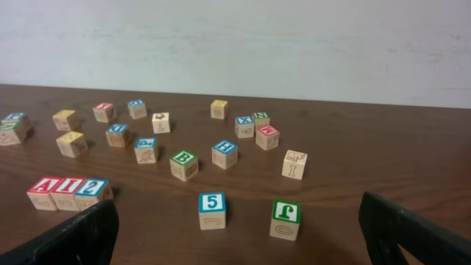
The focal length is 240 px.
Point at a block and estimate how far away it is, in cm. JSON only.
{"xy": [211, 201], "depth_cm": 27.7}
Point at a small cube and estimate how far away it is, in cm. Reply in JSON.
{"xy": [224, 148], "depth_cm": 36.7}
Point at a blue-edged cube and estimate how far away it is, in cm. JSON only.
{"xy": [146, 150], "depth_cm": 36.8}
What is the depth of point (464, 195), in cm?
33.0
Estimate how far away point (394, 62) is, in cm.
54.4
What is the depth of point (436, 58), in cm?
53.1
